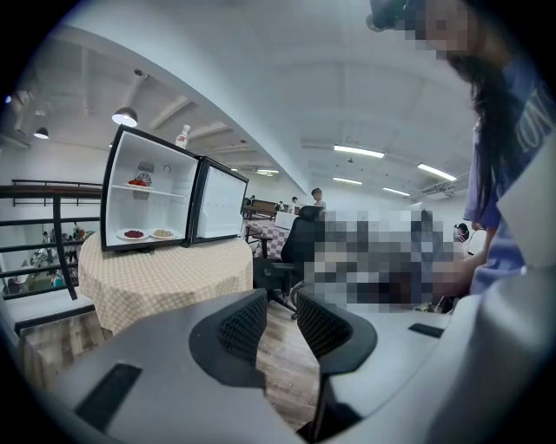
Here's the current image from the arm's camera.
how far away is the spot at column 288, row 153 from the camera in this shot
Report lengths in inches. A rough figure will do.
129 in
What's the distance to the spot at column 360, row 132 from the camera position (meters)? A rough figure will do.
2.56 m
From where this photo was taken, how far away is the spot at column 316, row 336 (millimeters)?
72 mm
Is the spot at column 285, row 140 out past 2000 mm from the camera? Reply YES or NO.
YES
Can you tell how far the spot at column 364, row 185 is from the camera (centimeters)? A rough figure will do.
470 cm
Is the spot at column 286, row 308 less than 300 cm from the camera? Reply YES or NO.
YES
